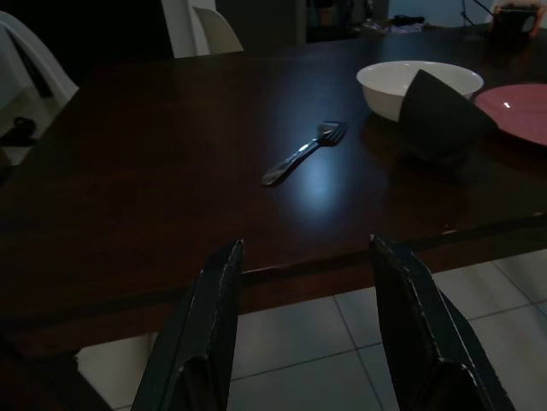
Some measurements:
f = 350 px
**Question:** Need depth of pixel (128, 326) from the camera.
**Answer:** Pixel (128, 326) sits about 10.1 inches away.

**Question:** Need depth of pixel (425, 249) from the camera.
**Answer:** Pixel (425, 249) sits about 11.1 inches away.

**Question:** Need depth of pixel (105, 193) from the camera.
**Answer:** Pixel (105, 193) sits about 13.5 inches away.

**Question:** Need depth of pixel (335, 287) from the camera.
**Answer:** Pixel (335, 287) sits about 10.9 inches away.

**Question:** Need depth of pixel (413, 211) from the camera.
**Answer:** Pixel (413, 211) sits about 11.9 inches away.

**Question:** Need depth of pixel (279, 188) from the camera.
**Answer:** Pixel (279, 188) sits about 13.2 inches away.

